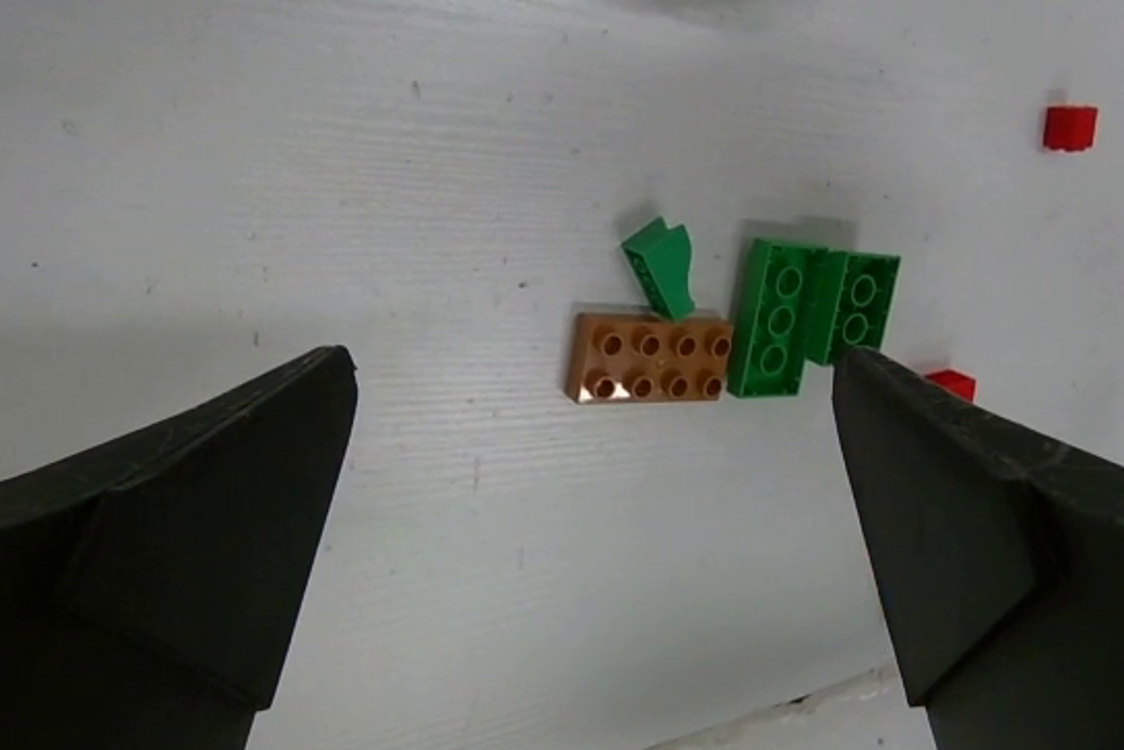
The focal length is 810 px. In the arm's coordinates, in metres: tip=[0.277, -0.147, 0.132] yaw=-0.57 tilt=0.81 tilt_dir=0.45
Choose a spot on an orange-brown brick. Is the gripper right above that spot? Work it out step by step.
Orange-brown brick: at (649, 358)
Going straight down, the gripper lands at: (413, 252)
Gap right in the picture ≈ 0.083 m
Gap up in the picture ≈ -0.046 m
Picture right, in the arm's axes = (cos(yaw), sin(yaw)) = (cos(-0.57), sin(-0.57)) = (0.842, -0.540)
Picture up, in the arm's axes = (-sin(yaw), cos(yaw)) = (0.540, 0.842)
Move = gap right * picture right + gap up * picture up = 0.083 * (0.842, -0.540) + (-0.046) * (0.540, 0.842) = (0.045, -0.084) m
New position = tip + move = (0.277, -0.147) + (0.045, -0.084) = (0.322, -0.231) m
Distance to move = sqrt(0.045^2 + (-0.084)^2) = 0.095 m
Lined up (within 0.02 m)? 0.095 >= 0.02, so no
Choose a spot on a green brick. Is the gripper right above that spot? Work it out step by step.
Green brick: at (810, 315)
Going straight down, the gripper lands at: (413, 252)
Gap right in the picture ≈ 0.157 m
Gap up in the picture ≈ -0.039 m
Picture right, in the arm's axes = (cos(yaw), sin(yaw)) = (cos(-0.57), sin(-0.57)) = (0.842, -0.540)
Picture up, in the arm's axes = (-sin(yaw), cos(yaw)) = (0.540, 0.842)
Move = gap right * picture right + gap up * picture up = 0.157 * (0.842, -0.540) + (-0.039) * (0.540, 0.842) = (0.111, -0.118) m
New position = tip + move = (0.277, -0.147) + (0.111, -0.118) = (0.388, -0.265) m
Distance to move = sqrt(0.111^2 + (-0.118)^2) = 0.162 m
Lined up (within 0.02 m)? 0.162 >= 0.02, so no
